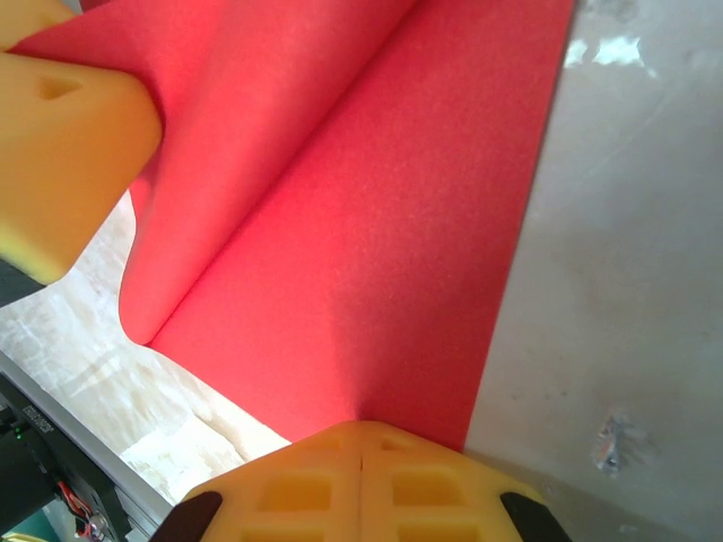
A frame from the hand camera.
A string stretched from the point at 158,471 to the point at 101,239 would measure 116mm.
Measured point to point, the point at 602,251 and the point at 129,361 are 163mm apart.
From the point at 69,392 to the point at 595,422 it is 273mm.
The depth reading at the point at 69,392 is 245mm.
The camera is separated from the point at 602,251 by 50mm.
